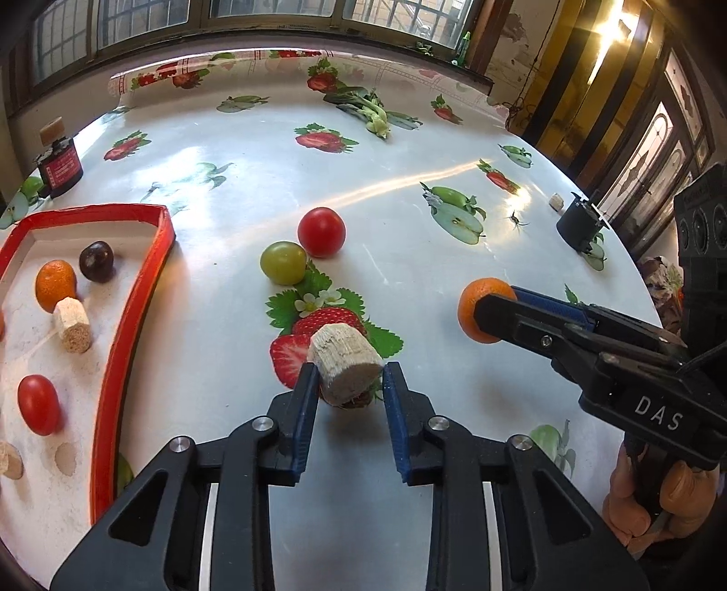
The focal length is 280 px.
[request] If this photo were printed mirror-reversed across a two-page spread, which page would the red-rimmed tray near <140, 232> be on, left or right?
[reply] Right.
[request] If you had to point to where the red-rimmed tray near <140, 232> isn't, would you point left or right of centre?
[reply] Right.
